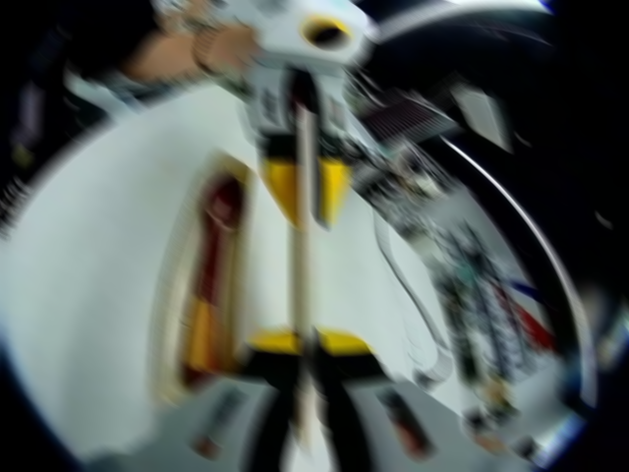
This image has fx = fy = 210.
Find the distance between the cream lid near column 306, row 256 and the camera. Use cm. 10.8 cm
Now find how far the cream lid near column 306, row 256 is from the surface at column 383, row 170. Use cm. 224.5 cm
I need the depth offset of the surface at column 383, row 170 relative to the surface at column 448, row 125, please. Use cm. 82.5 cm
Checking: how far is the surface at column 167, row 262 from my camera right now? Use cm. 12.7 cm
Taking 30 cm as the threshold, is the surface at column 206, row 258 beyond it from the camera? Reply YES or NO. NO
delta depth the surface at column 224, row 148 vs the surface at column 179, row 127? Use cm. 4.9 cm
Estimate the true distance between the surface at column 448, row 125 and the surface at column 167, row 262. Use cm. 192.0 cm
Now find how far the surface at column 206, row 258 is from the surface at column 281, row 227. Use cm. 11.8 cm
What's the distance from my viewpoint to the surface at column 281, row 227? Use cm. 25.4 cm
